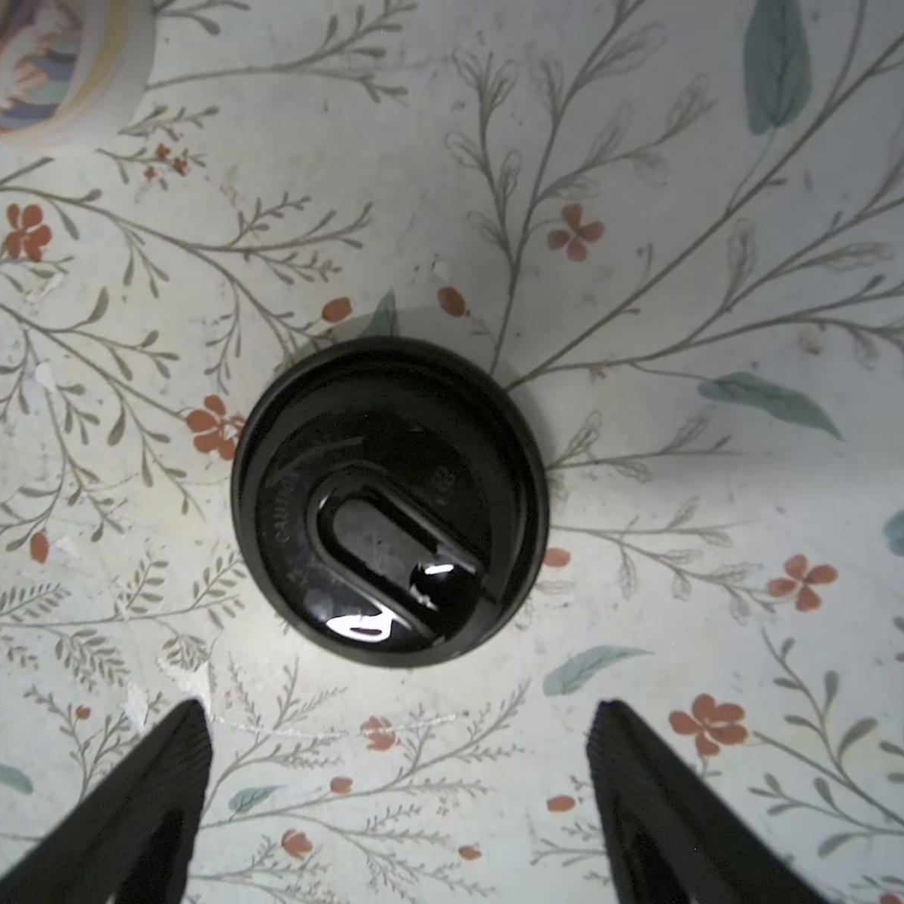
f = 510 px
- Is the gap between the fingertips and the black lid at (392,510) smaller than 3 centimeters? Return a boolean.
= false
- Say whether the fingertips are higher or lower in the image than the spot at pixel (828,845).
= higher
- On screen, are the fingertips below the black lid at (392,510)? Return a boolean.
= true
